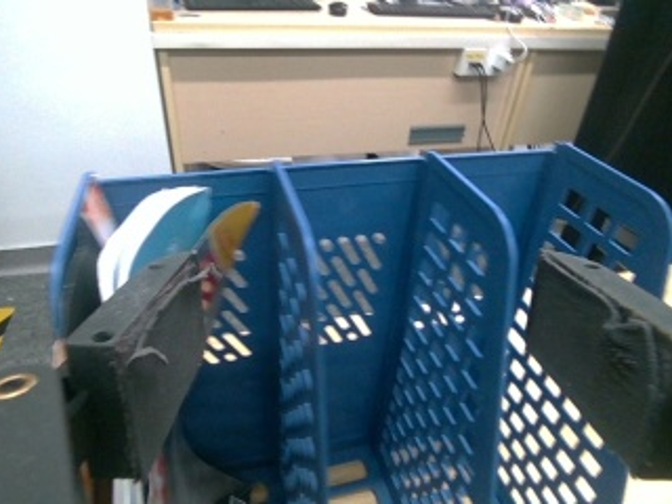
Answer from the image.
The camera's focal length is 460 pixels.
The distance from the camera to pixel column 404, row 223 is 10.5 inches.
Measured from the camera, the closer of pixel column 614, row 358 and pixel column 509, row 261 is pixel column 614, row 358.
In this image, the depth of the magazines at column 166, row 225 is roughly 7.4 inches.
In the comparison between pixel column 400, row 425 and pixel column 250, row 158, the closer to the camera is pixel column 400, row 425.
The 3D distance between the magazines at column 166, row 225 and pixel column 250, row 158 comes to 55.8 inches.
The z-distance from the camera to pixel column 229, row 103 is 55.8 inches.
Along the camera's viewing axis, pixel column 78, row 112 is 50.2 inches out.
